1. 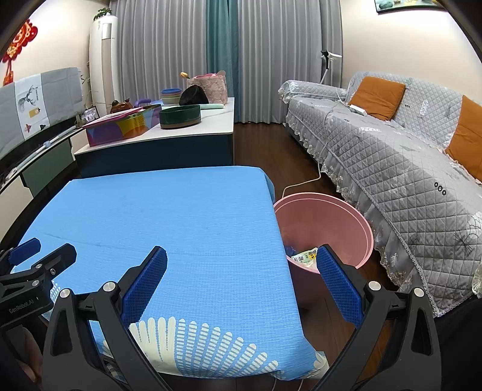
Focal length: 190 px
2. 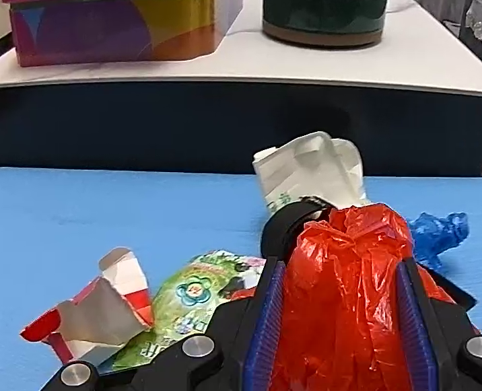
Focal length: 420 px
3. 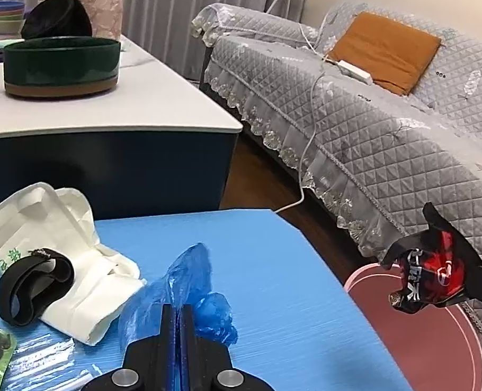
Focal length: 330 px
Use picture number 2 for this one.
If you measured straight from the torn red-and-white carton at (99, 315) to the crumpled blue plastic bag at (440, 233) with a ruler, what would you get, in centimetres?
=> Looks like 23.5 centimeters.
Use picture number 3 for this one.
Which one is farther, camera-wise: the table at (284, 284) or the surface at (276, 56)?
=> The surface at (276, 56) sits farther back.
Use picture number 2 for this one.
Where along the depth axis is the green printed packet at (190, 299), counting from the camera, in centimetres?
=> I'd estimate 28.3 centimeters.
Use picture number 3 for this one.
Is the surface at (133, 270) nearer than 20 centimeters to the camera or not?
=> Nope.
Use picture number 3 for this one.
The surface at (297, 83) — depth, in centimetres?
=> Looks like 102.3 centimeters.
